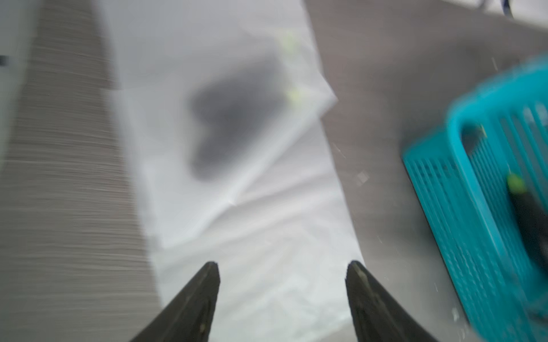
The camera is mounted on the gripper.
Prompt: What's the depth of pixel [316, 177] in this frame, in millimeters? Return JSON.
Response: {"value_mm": 262}

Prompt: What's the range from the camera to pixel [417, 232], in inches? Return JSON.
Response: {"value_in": 11.4}

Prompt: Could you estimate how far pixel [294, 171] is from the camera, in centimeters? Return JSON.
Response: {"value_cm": 25.6}

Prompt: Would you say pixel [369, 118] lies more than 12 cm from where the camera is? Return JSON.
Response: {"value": true}

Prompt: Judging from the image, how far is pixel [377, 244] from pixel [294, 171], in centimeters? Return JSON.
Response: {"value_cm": 15.6}

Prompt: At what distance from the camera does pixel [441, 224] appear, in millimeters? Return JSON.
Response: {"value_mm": 263}

